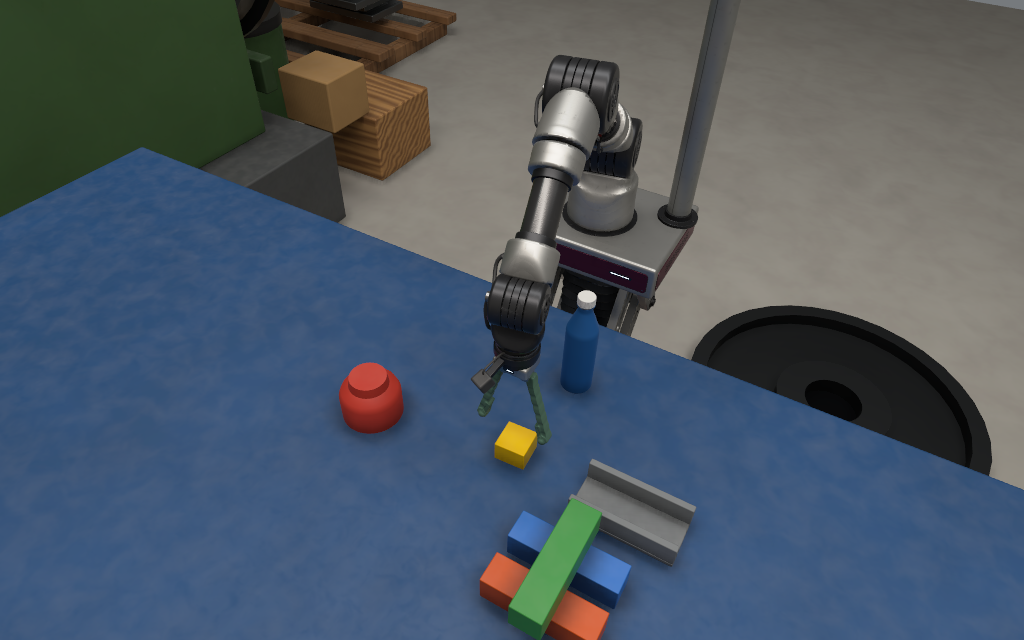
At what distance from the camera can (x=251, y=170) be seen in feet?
9.228

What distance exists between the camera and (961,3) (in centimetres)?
597.6

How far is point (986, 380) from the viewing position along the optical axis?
2674 millimetres

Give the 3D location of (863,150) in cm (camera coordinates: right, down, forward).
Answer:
(204.5, -98.6, 399.9)

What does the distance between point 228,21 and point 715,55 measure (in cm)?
215.5

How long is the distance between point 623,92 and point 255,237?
3405 mm

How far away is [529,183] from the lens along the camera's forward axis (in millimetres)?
3639

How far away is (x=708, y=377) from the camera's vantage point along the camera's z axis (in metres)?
1.338

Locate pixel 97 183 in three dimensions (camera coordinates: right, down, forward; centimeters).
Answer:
(-107.6, -35.4, 178.4)

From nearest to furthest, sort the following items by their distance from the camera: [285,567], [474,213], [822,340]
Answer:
1. [285,567]
2. [822,340]
3. [474,213]

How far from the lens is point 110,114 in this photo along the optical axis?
7.856 ft

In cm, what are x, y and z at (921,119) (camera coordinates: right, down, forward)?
(256.9, -125.8, 431.3)

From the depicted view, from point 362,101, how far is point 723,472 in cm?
276.7

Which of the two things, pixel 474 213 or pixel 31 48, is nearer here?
pixel 31 48

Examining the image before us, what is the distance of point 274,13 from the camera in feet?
12.160

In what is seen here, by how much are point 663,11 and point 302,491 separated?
18.169ft

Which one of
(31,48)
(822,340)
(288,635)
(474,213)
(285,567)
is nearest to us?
(288,635)

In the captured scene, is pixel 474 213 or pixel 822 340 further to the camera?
pixel 474 213

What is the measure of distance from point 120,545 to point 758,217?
3.153 metres

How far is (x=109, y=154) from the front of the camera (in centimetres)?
244.4

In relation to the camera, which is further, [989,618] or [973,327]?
[973,327]

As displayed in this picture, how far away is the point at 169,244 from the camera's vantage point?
160.3cm

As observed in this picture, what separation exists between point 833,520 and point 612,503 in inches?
14.12
